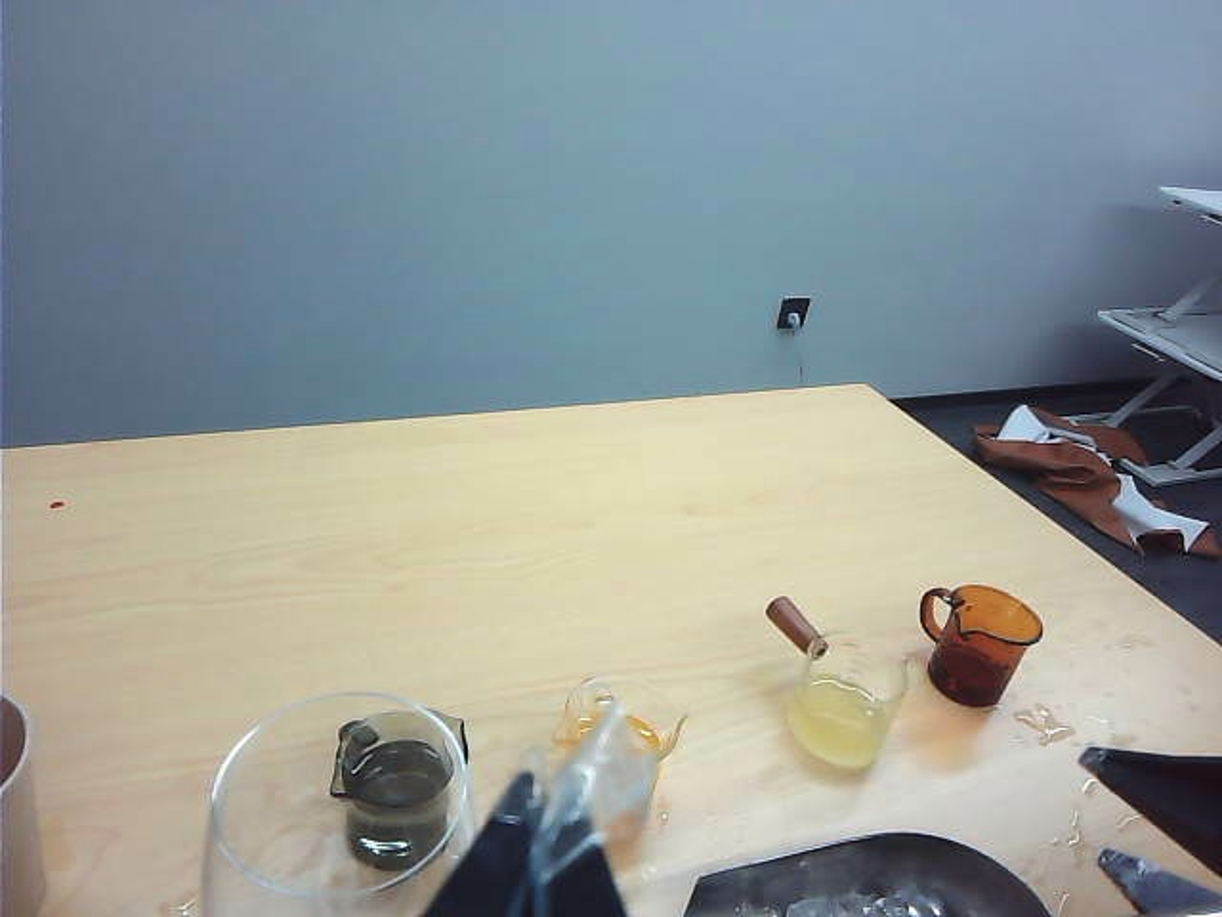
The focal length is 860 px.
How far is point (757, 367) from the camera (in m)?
2.51
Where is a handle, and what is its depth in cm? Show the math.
Position in the image: (783, 612)
Endpoints: (771, 601), (824, 653)
Size in pixels = √((824 − 771)² + (653 − 601)²) = 74 px
Real size ≈ 4.9 cm
Depth = focal length × real size / size in pixels = 860 × 4.9 / 74 = 56.9 cm
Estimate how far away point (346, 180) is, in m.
1.71
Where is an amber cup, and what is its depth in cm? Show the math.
Position in the image: (986, 635)
Endpoints: (920, 606), (1014, 669)
Size in pixels = √((1014 − 920)² + (669 − 606)²) = 113 px
Real size ≈ 7.4 cm
Depth = focal length × real size / size in pixels = 860 × 7.4 / 113 = 56.3 cm
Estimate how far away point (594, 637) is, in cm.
58.5
